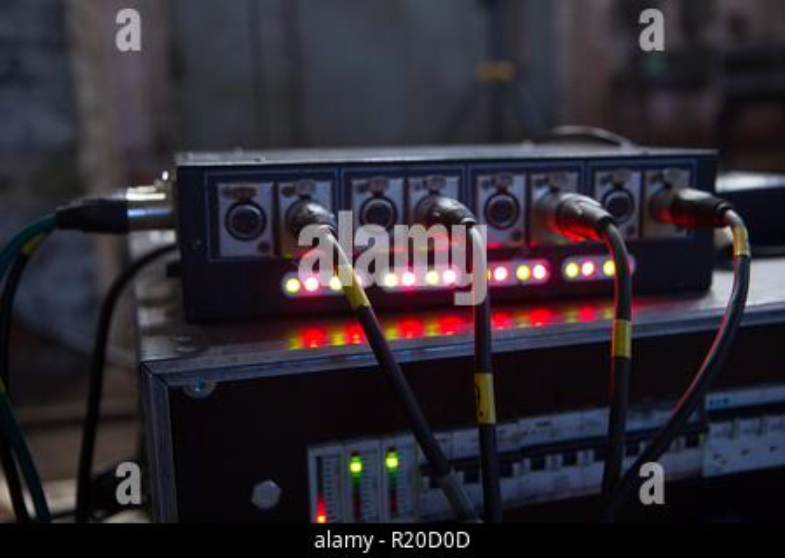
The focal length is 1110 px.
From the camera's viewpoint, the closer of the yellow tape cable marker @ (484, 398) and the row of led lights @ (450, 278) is the yellow tape cable marker.
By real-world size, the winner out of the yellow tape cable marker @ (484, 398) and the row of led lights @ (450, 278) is the row of led lights.
